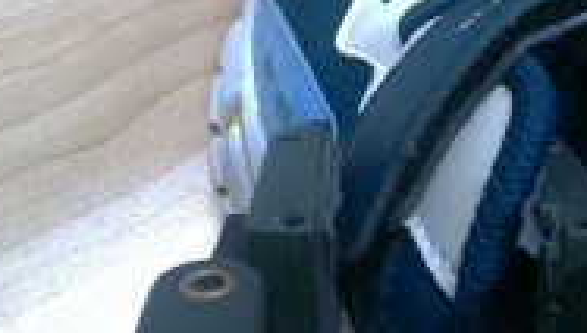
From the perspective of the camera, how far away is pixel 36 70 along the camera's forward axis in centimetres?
18.1

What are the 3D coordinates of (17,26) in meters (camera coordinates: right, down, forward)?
(-0.071, -0.036, 0.187)

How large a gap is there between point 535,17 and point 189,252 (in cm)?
10.6

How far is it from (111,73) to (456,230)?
0.416 feet

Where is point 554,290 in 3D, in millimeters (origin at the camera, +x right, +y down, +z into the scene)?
(30, 14, 74)

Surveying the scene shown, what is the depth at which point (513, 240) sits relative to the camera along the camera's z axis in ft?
0.261

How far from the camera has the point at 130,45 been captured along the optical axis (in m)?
0.190

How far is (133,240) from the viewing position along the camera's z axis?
16.2cm

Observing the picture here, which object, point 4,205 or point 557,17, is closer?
point 557,17

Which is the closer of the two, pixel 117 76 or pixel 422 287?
pixel 422 287

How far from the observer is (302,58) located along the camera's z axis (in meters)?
0.138

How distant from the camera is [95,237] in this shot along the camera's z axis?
0.161 meters

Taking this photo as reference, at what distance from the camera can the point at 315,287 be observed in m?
0.080

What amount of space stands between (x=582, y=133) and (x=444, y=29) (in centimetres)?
3.7

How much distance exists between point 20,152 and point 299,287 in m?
0.111

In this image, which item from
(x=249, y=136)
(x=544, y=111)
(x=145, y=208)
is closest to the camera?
(x=544, y=111)

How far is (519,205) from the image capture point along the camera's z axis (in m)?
0.079

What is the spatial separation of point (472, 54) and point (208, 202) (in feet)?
0.333

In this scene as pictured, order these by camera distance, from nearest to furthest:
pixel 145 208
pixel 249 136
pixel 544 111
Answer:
pixel 544 111, pixel 249 136, pixel 145 208

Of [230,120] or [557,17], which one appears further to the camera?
[230,120]

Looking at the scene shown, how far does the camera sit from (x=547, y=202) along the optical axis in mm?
79

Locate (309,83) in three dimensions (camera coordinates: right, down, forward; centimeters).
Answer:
(0.3, -1.6, 13.2)

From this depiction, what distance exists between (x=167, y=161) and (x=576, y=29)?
0.114 metres
